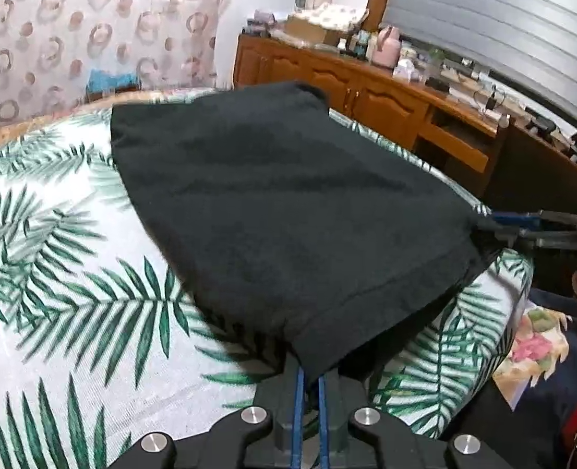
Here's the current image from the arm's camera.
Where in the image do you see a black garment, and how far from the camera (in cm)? column 278, row 215, 19.0 cm
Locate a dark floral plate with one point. not in frame
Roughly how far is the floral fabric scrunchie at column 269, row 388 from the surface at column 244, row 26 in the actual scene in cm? not in frame
